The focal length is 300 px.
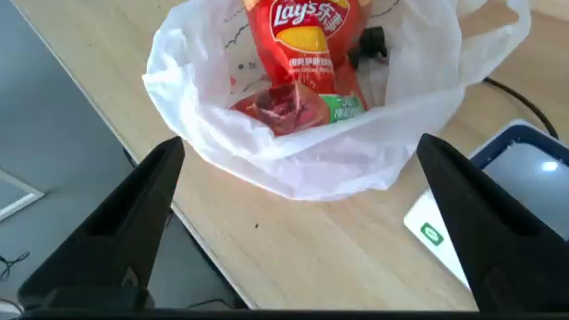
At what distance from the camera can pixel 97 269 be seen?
0.067m

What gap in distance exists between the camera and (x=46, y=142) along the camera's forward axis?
1634 millimetres

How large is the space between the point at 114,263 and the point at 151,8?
545 millimetres

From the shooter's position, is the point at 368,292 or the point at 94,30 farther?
the point at 94,30

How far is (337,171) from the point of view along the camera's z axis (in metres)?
0.245

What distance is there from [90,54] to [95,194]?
1.176 metres

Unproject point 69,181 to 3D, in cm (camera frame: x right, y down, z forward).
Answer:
(-106.6, 10.8, 148.0)

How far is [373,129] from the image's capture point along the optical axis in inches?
8.80

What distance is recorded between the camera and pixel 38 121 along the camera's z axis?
5.678 feet

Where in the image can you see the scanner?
[503,195]

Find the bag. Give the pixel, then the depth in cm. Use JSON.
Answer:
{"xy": [291, 167], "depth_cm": 26.6}

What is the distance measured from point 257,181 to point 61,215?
150.5 cm

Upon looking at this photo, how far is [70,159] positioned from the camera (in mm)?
1554

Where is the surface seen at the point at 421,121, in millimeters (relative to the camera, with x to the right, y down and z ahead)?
(106, -30, 234)

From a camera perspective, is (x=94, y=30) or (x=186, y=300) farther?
(x=186, y=300)

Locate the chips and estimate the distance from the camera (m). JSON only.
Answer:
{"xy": [300, 29], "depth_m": 0.264}

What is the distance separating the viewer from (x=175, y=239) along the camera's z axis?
1.227 m

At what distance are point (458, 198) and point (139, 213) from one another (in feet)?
0.321

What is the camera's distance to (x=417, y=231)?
10.21 inches

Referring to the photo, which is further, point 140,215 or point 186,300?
point 186,300
